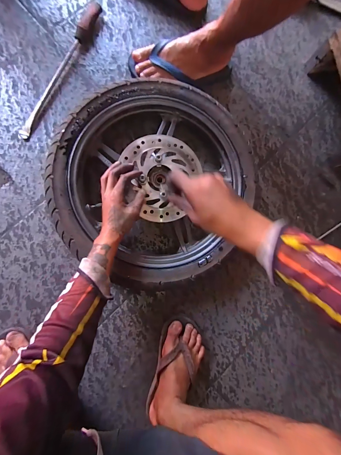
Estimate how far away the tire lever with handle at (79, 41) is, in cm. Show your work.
Endpoints: (100, 2), (25, 141)
Physical size ≈ 36.9 cm
Size in pixels = √((100 - 25)² + (141 - 2)²) = 158 px
Focal length ≈ 230 px
Distance = focal length · physical size / size in pixels = 230 · 36.9 / 158 = 53.7 cm
